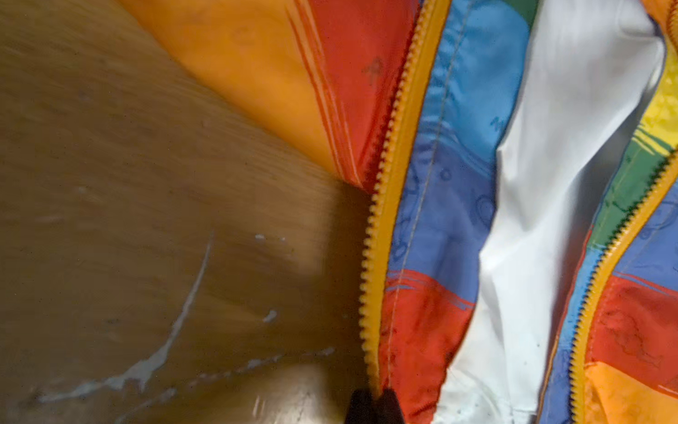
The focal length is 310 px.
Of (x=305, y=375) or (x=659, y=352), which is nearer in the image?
(x=305, y=375)

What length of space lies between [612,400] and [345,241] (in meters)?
0.158

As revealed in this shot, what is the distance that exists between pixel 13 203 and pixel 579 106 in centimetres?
17.8

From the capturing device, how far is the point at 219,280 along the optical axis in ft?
0.336

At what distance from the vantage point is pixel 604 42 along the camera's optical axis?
4.56 inches

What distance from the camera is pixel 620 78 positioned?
0.113m

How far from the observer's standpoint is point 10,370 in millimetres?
86

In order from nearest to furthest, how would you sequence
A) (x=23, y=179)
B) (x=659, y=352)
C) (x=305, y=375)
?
(x=23, y=179)
(x=305, y=375)
(x=659, y=352)

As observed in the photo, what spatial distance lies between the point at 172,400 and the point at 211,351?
1.6cm

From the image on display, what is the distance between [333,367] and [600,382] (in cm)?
13.7

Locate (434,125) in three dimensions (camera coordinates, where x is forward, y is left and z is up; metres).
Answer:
(0.105, -0.034, 0.027)

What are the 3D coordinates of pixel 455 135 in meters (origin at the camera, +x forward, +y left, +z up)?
(0.107, -0.042, 0.025)

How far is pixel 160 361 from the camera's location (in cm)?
9.7

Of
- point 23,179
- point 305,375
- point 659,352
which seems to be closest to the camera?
point 23,179

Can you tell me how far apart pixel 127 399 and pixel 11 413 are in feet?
0.079

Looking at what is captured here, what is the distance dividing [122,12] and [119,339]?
86 mm

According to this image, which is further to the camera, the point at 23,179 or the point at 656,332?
the point at 656,332

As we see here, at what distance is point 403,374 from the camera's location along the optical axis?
0.112m

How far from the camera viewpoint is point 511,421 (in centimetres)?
11.6

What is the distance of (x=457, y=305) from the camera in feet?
0.365

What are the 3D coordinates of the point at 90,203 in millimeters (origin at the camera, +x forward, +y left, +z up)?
(93, 67, 2)

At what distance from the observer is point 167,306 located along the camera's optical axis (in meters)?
0.098

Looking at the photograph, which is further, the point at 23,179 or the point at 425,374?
the point at 425,374
